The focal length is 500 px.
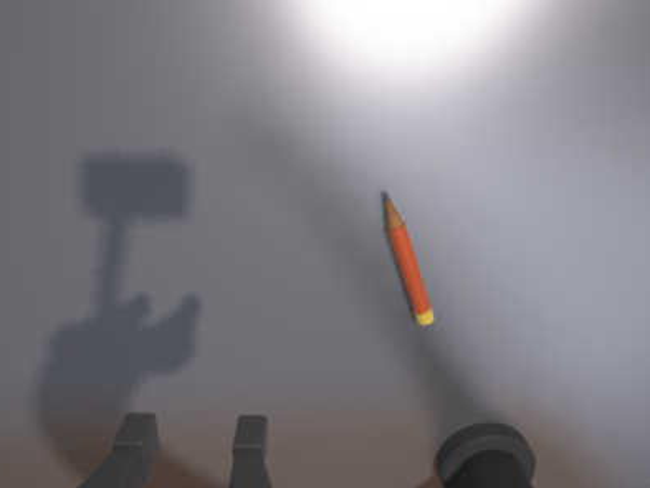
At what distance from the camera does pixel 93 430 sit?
1.462ft

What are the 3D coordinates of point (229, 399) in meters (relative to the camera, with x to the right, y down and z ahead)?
(-0.088, 0.141, 0.441)

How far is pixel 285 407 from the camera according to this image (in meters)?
0.448

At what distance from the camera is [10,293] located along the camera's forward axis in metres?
0.393

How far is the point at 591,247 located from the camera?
1.339 ft

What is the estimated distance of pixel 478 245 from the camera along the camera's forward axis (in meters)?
0.402

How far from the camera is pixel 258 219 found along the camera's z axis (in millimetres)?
384

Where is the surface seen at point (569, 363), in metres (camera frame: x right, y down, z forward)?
(0.214, 0.105, 0.447)

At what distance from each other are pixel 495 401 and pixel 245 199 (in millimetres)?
290

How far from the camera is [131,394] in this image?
434 millimetres

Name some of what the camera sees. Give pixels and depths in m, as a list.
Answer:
- marker (407, 263): 0.388 m

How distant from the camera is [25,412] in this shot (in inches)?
17.10
